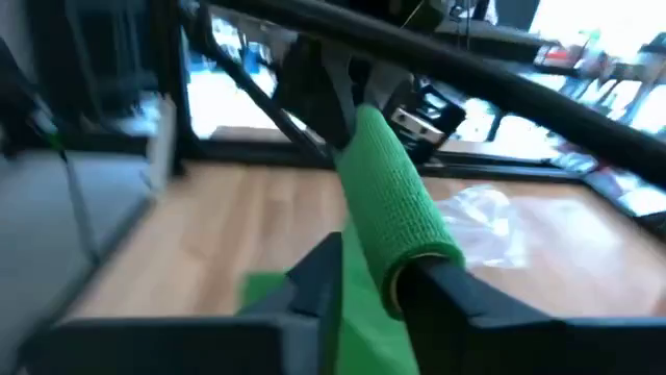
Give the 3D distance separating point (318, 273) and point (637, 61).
Approximately 254 cm
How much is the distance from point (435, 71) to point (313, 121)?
Approximately 7 cm
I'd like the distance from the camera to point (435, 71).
Approximately 11 cm
